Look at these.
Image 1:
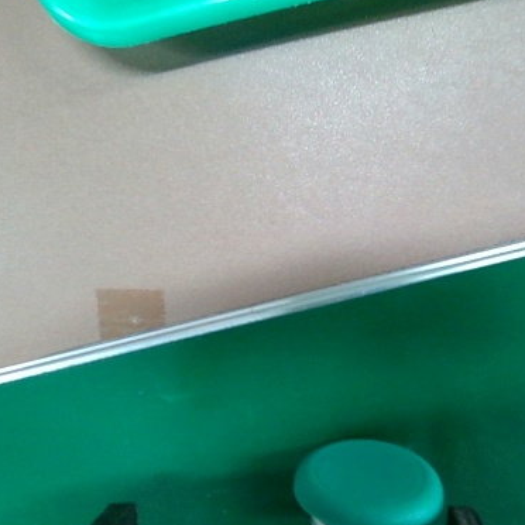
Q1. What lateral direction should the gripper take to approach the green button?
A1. Right.

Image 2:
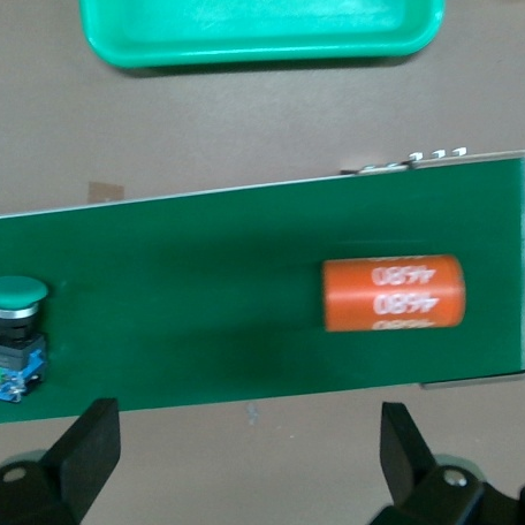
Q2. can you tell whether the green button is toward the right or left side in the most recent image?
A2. Left.

